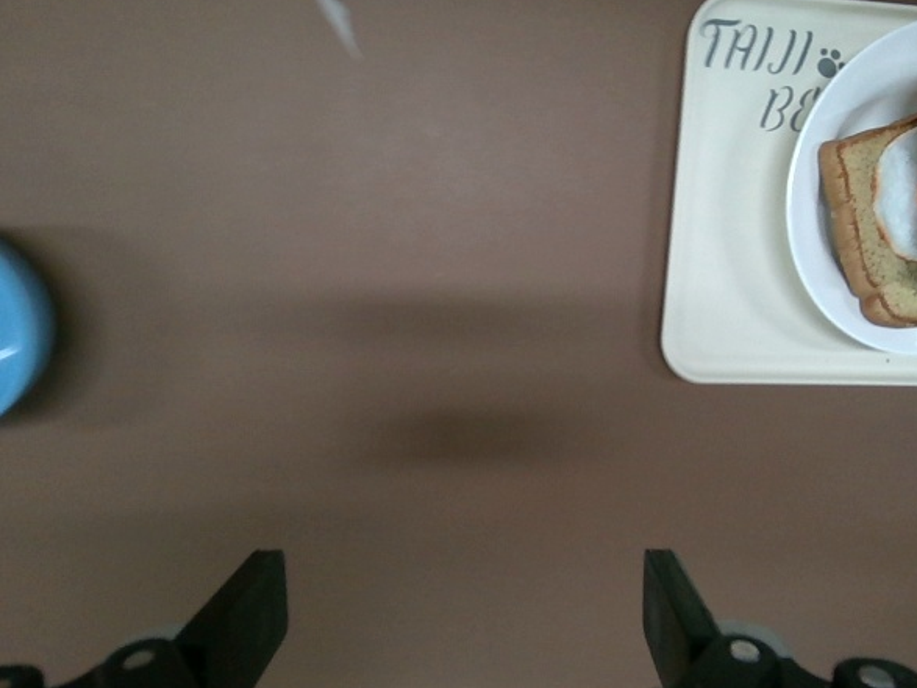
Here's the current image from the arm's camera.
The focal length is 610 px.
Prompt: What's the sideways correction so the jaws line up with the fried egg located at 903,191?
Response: 0.273 metres to the right or so.

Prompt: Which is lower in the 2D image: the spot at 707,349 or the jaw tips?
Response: In the 2D image, the jaw tips appear lower than the spot at 707,349.

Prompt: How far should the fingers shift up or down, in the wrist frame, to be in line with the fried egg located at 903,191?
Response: Offset is 0.135 metres up.

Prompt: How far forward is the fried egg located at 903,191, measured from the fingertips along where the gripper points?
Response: Close to 0.244 metres.

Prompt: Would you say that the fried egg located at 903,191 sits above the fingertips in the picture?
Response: Yes.

